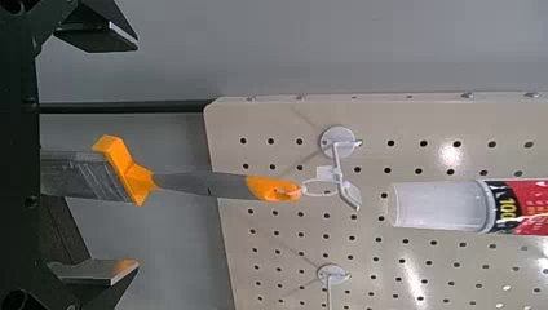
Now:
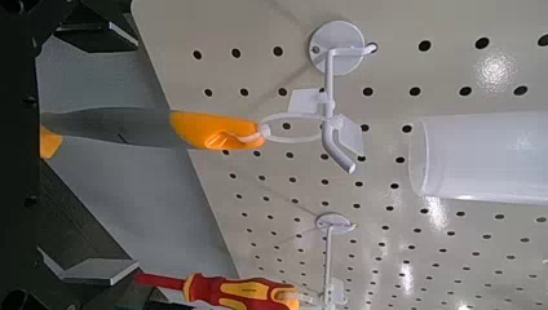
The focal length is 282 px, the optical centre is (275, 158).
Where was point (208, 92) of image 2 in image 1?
[246, 166]
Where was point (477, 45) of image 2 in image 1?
[421, 145]
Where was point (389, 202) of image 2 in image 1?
[375, 253]
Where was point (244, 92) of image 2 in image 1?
[273, 167]
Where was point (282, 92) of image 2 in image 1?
[299, 168]
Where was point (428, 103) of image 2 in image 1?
[396, 178]
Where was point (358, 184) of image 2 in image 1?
[351, 238]
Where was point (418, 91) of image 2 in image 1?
[389, 170]
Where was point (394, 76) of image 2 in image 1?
[374, 160]
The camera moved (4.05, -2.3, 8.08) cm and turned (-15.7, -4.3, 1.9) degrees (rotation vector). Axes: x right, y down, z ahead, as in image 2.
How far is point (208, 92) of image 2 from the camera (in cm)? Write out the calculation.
Same point in image 1: (246, 166)
Lens distortion: small
Without the rotation = (246, 166) rotated by (15.7, 4.3, -1.9) degrees = (266, 88)
Disparity in x = 266 - 208 = 58 px
Pixels from centre = 266 - 275 = -9 px
Depth = (focal length × move right - pixels from centre × move ahead) / disparity = (282 × 4.05 - (-9) × 8.08) / 58 = (1142.1 - (-72.72)) / 58 = 1214.82 / 58 = 20.9 cm
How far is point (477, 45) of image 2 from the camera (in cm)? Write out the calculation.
Same point in image 1: (421, 145)
Lens distortion: small
Without the rotation = (421, 145) rotated by (15.7, 4.3, -1.9) degrees = (456, 56)
Disparity in x = 456 - 477 = -21 px
Pixels from centre = 456 - 275 = 181 px
Depth = (focal length × move right - pixels from centre × move ahead) / disparity = (282 × 4.05 - 181 × 8.08) / (-21) = (1142.1 - 1462.48) / (-21) = -320.38 / (-21) = 15.3 cm
